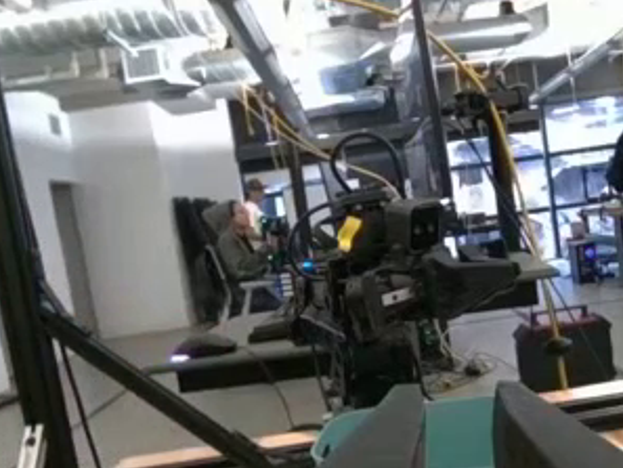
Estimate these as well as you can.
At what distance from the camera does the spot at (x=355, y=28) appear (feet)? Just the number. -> 15.8
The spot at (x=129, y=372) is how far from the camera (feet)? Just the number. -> 2.5
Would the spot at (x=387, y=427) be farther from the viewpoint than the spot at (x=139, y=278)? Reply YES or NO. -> NO
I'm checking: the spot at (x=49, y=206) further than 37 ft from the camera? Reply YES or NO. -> NO
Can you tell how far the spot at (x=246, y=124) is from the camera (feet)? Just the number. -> 16.8
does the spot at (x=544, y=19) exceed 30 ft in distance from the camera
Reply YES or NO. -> NO
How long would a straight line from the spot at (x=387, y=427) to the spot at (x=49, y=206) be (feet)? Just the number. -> 18.3
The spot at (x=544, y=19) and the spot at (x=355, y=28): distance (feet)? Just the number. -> 4.3
